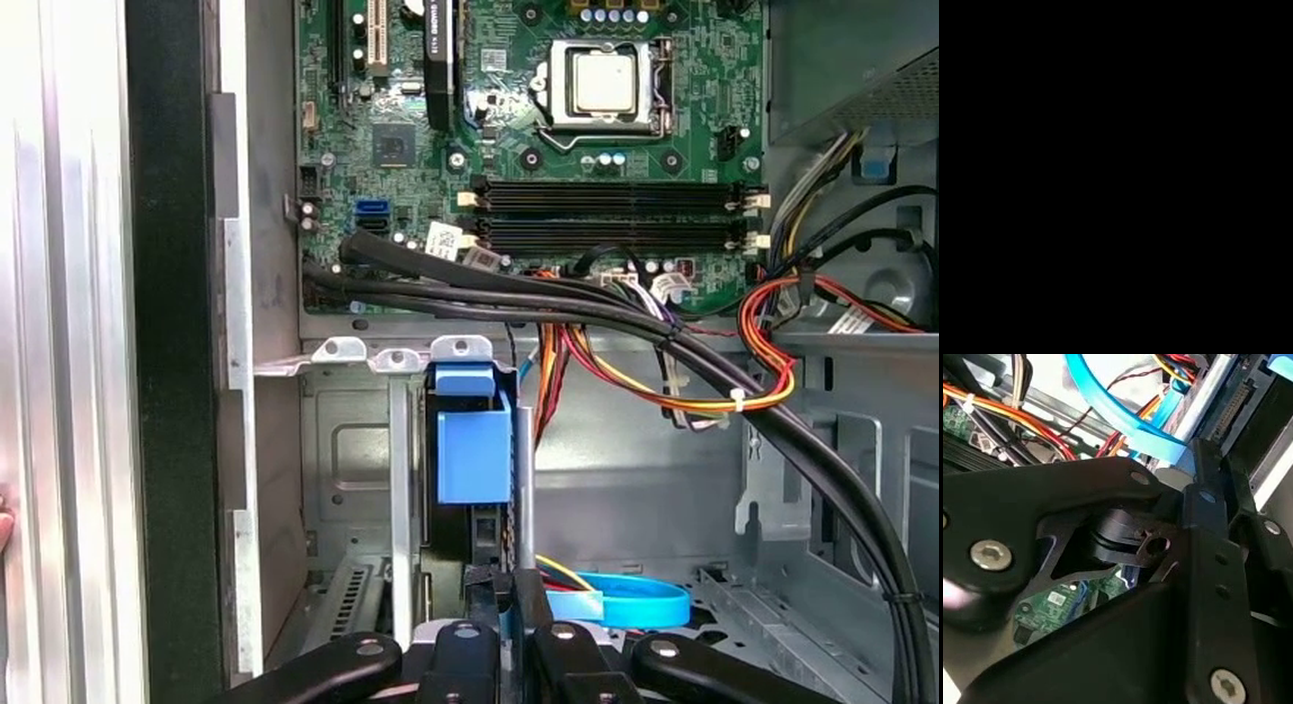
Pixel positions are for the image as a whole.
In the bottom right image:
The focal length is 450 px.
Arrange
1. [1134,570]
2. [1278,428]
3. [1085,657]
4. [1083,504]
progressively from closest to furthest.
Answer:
[1085,657] < [1083,504] < [1134,570] < [1278,428]

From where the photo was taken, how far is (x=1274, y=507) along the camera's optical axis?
0.999ft

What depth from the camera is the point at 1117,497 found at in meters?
0.10

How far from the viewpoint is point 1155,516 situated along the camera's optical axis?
0.11 metres

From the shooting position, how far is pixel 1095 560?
0.12 meters

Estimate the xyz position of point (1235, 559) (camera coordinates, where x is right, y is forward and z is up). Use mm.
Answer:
(25, 94, -7)

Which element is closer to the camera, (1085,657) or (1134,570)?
(1085,657)

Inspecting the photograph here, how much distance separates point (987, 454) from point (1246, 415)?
0.708 feet

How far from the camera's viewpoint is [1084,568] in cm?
11.5

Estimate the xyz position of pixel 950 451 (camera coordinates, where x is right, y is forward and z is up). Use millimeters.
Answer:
(-116, 326, 55)

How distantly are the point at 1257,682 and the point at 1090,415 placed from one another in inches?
10.88

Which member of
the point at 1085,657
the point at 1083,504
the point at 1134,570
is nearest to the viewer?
the point at 1085,657

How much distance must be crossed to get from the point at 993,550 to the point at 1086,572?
1.65 inches

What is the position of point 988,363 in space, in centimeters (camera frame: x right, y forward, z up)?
(-8.6, 30.4, 11.1)

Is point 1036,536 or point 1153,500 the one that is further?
point 1153,500

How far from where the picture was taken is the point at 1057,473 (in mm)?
101

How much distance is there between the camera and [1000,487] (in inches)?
3.52

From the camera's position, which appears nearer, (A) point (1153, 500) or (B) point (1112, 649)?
(B) point (1112, 649)

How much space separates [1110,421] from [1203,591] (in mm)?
84

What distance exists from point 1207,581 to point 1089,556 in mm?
39

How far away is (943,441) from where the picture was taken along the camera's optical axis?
1.057ft

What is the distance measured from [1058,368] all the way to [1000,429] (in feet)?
0.28

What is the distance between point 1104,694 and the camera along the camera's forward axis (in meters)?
0.07
